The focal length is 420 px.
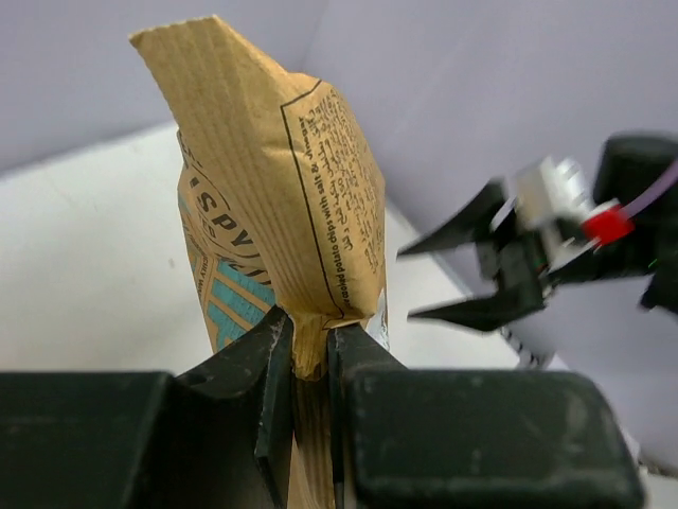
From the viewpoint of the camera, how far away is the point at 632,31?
48.1 centimetres

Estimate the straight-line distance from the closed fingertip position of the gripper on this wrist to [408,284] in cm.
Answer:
59.6

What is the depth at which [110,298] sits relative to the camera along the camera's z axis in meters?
0.532

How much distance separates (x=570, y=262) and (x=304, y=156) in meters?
0.308

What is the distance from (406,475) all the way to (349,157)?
0.089 meters

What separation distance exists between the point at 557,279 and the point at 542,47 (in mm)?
384

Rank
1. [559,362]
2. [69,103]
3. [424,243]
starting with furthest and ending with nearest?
[559,362]
[69,103]
[424,243]

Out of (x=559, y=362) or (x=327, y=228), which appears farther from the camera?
(x=559, y=362)

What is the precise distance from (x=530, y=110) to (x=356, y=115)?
12.74 inches

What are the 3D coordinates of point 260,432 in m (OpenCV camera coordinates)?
(-0.012, 0.029, 0.069)

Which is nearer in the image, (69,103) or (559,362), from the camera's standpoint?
(69,103)

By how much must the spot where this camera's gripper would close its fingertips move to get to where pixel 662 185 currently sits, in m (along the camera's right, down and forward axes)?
(0.242, -0.069, 0.144)

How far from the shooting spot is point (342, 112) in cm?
11.0

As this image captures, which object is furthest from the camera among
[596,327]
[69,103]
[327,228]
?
[596,327]

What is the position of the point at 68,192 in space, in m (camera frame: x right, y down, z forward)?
(-0.366, -0.092, 0.574)

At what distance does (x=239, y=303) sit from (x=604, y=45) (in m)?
0.582

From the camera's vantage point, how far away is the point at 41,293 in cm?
50.5

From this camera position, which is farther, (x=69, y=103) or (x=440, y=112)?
(x=440, y=112)

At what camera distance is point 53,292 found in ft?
1.673

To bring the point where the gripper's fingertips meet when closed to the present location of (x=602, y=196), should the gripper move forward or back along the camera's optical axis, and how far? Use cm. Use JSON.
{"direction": "forward", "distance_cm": 17.7}

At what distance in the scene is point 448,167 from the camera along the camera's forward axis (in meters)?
0.725

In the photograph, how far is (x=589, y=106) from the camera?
1.788 feet

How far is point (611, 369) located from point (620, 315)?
0.123 metres

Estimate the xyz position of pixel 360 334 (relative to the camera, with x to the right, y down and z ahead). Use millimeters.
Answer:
(7, 19, 103)

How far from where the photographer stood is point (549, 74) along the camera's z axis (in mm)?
557

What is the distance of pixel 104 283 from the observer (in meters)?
0.538

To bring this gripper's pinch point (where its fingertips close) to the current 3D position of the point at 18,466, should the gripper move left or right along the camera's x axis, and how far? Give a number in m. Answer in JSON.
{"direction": "left", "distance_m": 0.017}
